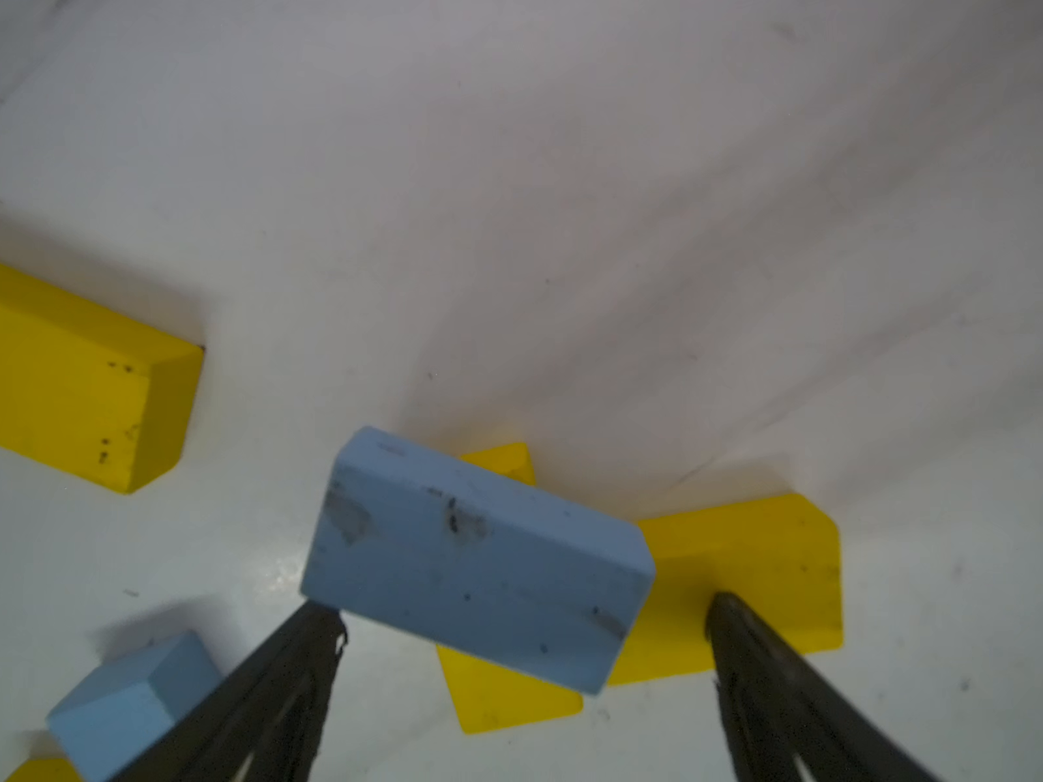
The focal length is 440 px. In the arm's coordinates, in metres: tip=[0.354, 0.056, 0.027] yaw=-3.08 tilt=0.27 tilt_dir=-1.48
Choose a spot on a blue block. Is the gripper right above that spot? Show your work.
Blue block: pixel (457, 555)
Where the gripper would land: (522, 570)
Offset right in the image: about -0.010 m
Offset up in the image: about 0.027 m
Image right, in the arm's axes = (cos(yaw), sin(yaw)) = (cos(-3.08), sin(-3.08)) = (-0.998, -0.062)
Image up, in the arm's axes = (-sin(yaw), cos(yaw)) = (0.062, -0.998)
Move = offset right * image right + offset up * image up = -0.010 * (-0.998, -0.062) + 0.027 * (0.062, -0.998) = (0.012, -0.026) m
Target = tip + move = (0.354, 0.056) + (0.012, -0.026) = (0.366, 0.030) m
Length of the move = sqrt(0.012^2 + (-0.026)^2) = 0.029 m
Lined up (within 0.02 m)? 0.029 >= 0.02, so no
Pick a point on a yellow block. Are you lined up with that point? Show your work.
Yellow block: pixel (36, 370)
Where the gripper would land: (522, 570)
Offset right in the image: about -0.098 m
Offset up in the image: about 0.051 m
Image right, in the arm's axes = (cos(yaw), sin(yaw)) = (cos(-3.08), sin(-3.08)) = (-0.998, -0.062)
Image up, in the arm's axes = (-sin(yaw), cos(yaw)) = (0.062, -0.998)
Move = offset right * image right + offset up * image up = -0.098 * (-0.998, -0.062) + 0.051 * (0.062, -0.998) = (0.101, -0.045) m
Target = tip + move = (0.354, 0.056) + (0.101, -0.045) = (0.455, 0.011) m
Length of the move = sqrt(0.101^2 + (-0.045)^2) = 0.111 m
Lined up (within 0.02 m)? 0.111 >= 0.02, so no
